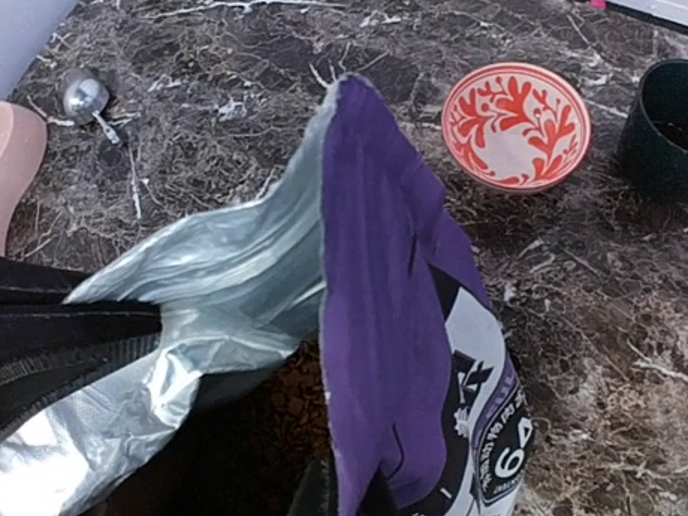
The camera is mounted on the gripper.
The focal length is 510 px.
What's the distance from my viewpoint to pixel (392, 88) (cm)? Tell me briefly.
=> 46.2 centimeters from the camera.
Pick the farther one: pixel (69, 71) or pixel (549, 214). Answer in a sentence.
=> Pixel (69, 71) is deeper.
Quick one: how much further out is pixel (685, 419) than pixel (166, 416) (cm)? Tell me briefly.
=> By about 18.2 centimeters.
